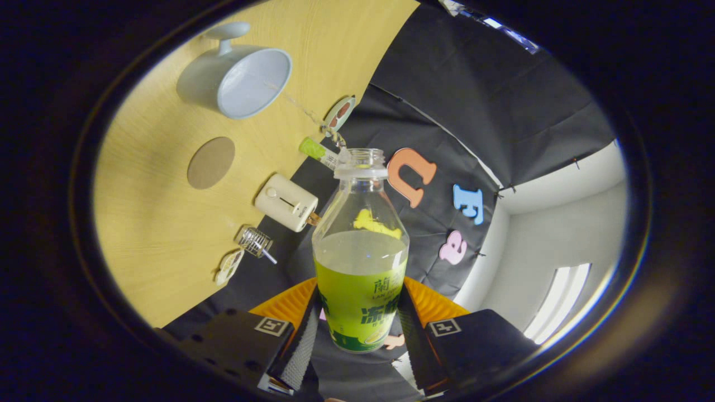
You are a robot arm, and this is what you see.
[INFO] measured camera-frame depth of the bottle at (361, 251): 0.092 m
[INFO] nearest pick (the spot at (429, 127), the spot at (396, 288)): The spot at (396, 288)
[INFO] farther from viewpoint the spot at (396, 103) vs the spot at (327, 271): The spot at (396, 103)
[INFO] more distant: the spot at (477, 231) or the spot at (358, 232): The spot at (477, 231)
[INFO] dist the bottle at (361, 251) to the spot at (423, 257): 1.005 m
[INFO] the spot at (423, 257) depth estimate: 0.974 m
